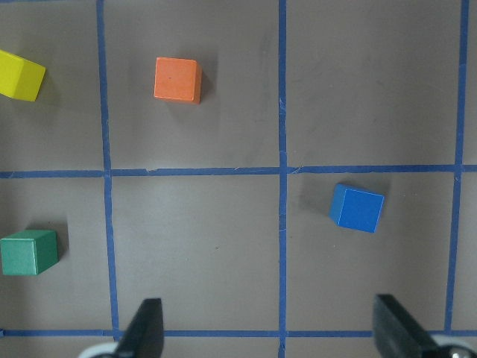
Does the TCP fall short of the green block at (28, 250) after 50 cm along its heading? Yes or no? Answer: no
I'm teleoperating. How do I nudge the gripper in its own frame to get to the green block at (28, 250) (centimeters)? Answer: It's 28.8 cm to the left, 6.7 cm down and 28.3 cm forward in the gripper's frame.
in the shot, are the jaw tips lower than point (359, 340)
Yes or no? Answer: No.
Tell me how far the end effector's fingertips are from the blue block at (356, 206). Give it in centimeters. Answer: About 29.9 cm.
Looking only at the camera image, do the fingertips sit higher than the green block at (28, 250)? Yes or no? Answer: No.
